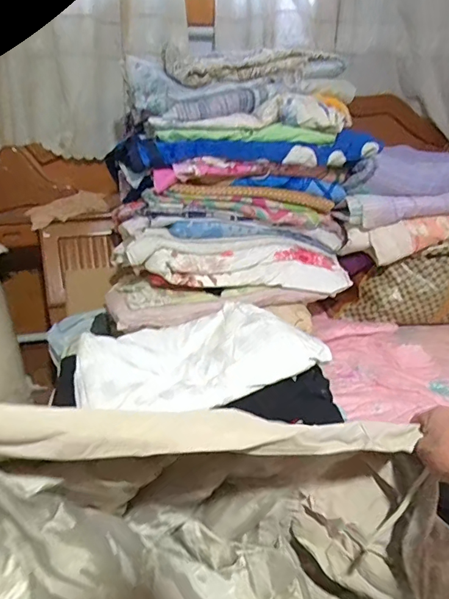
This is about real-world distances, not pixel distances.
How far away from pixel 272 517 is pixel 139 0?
160.0 centimetres

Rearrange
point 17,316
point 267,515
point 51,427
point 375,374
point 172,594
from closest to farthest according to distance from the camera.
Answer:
point 51,427
point 172,594
point 267,515
point 375,374
point 17,316

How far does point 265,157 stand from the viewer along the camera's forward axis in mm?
1209

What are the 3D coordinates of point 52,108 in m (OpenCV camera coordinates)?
(-0.594, -0.659, 1.628)

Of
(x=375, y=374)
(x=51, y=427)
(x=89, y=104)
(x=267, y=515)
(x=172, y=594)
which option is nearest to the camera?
(x=51, y=427)

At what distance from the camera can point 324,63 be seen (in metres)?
1.23

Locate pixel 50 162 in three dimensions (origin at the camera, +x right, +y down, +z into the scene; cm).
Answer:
(-62.0, -48.9, 168.6)

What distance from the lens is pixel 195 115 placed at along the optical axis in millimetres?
1158

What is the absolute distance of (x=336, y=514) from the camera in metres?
0.57

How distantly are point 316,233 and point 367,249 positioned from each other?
0.538 feet

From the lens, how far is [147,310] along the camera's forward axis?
4.048 ft

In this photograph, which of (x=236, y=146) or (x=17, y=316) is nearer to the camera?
(x=236, y=146)

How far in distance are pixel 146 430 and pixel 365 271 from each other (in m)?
1.28

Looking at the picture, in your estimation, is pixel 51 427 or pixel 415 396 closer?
pixel 51 427

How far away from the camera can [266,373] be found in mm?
1019

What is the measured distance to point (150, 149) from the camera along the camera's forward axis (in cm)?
114.5

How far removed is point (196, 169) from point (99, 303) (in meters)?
0.70

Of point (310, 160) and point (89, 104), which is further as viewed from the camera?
point (89, 104)

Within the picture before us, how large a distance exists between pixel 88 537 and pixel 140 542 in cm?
9.0

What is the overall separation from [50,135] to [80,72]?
0.776ft

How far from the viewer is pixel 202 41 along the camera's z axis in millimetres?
1740

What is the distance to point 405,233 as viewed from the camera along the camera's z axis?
137.5 centimetres

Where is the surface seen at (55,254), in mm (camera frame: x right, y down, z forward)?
(-576, -152, 1606)
